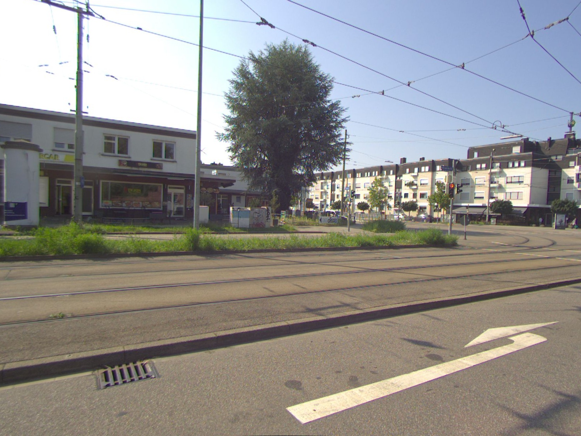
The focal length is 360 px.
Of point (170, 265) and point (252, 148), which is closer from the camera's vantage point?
point (170, 265)

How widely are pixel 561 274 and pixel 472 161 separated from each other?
2759 inches

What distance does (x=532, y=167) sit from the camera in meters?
64.4

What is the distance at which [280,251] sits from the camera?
1188cm

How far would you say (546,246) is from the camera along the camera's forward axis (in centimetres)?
1794

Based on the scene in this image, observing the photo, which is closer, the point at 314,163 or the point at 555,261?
the point at 555,261

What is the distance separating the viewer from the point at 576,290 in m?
7.77

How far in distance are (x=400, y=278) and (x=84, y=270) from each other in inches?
274

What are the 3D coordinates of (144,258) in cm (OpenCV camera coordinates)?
(-390, 103, 948)

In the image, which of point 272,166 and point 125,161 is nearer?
point 125,161

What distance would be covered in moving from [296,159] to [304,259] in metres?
28.7

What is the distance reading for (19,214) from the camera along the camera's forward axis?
55.6ft

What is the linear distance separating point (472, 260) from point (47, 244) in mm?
12443

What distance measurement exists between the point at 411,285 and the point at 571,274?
16.4ft

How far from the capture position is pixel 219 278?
24.1 ft

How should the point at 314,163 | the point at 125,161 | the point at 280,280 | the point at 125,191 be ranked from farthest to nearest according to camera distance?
the point at 314,163 > the point at 125,191 > the point at 125,161 > the point at 280,280

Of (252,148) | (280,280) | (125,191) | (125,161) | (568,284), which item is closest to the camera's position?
(280,280)

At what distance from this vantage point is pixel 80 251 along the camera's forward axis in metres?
9.30

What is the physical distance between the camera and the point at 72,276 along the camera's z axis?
6813mm

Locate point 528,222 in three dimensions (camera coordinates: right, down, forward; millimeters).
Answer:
(40345, 701, 61148)

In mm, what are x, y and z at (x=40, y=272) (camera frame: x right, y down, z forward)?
(-5089, 1060, 7192)

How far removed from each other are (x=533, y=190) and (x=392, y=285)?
236 feet

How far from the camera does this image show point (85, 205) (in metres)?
26.9
